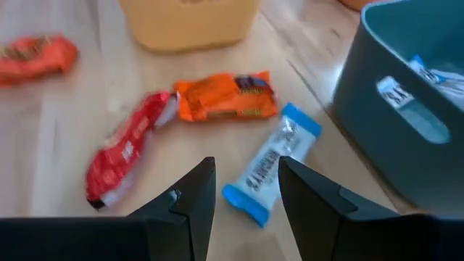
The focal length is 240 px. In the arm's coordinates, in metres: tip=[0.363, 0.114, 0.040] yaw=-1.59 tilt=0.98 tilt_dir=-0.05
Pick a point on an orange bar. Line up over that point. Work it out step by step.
Orange bar: at (226, 97)
Going straight down, the gripper lands at: (246, 198)
Gap right in the image ≈ -0.012 m
Gap up in the image ≈ 0.074 m
Image right, in the arm's axes = (cos(yaw), sin(yaw)) = (cos(-1.59), sin(-1.59)) = (-0.019, -1.000)
Image up, in the arm's axes = (-sin(yaw), cos(yaw)) = (1.000, -0.019)
Move = gap right × image right + gap up × image up = -0.012 × (-0.019, -1.000) + 0.074 × (1.000, -0.019) = (0.074, 0.011) m
Target = tip + move = (0.363, 0.114) + (0.074, 0.011) = (0.437, 0.125) m
Distance to move = √(0.074² + 0.011²) = 0.075 m
Lined up before the move (within 0.02 m)? 0.075 ≥ 0.02, so no
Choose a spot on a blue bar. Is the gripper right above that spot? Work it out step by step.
Blue bar: at (270, 172)
Going straight down, the gripper lands at: (246, 198)
Gap right in the image ≈ 0.017 m
Gap up in the image ≈ 0.015 m
Image right, in the arm's axes = (cos(yaw), sin(yaw)) = (cos(-1.59), sin(-1.59)) = (-0.019, -1.000)
Image up, in the arm's axes = (-sin(yaw), cos(yaw)) = (1.000, -0.019)
Move = gap right × image right + gap up × image up = 0.017 × (-0.019, -1.000) + 0.015 × (1.000, -0.019) = (0.015, -0.017) m
Target = tip + move = (0.363, 0.114) + (0.015, -0.017) = (0.378, 0.097) m
Distance to move = √(0.015² + (-0.017)²) = 0.023 m
Lined up (within 0.02 m)? 0.023 ≥ 0.02, so no
